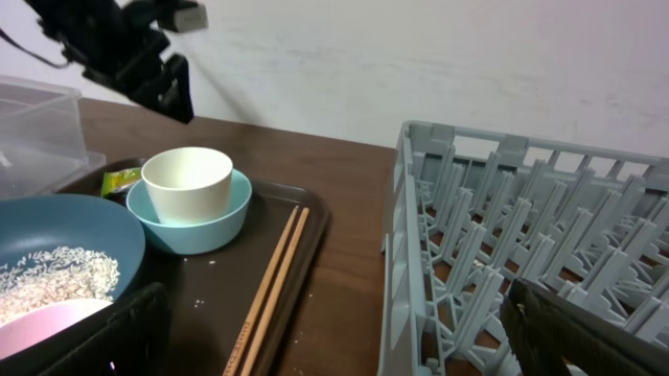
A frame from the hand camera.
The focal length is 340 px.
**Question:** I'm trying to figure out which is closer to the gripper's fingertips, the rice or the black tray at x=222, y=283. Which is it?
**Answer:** black tray

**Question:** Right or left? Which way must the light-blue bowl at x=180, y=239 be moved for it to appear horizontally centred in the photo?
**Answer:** right

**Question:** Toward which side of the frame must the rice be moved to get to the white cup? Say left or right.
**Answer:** right

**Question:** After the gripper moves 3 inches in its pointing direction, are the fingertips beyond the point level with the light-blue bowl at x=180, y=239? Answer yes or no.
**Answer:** No

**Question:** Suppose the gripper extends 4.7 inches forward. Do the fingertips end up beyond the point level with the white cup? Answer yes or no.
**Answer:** No

